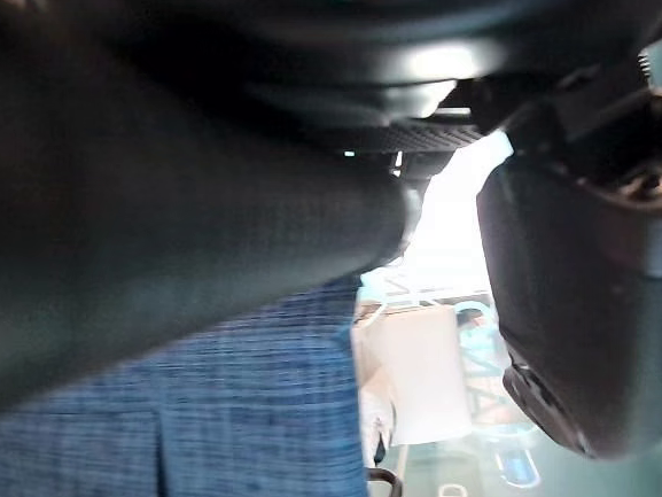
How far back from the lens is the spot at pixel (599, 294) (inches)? approx. 2.1in
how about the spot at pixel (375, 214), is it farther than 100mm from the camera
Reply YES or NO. NO
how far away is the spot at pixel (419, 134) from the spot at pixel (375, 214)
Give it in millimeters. approx. 25mm
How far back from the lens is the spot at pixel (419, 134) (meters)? approx. 0.079m
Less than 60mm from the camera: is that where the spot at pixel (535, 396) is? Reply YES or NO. NO
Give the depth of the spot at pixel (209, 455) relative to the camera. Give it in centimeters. approx. 15.7cm
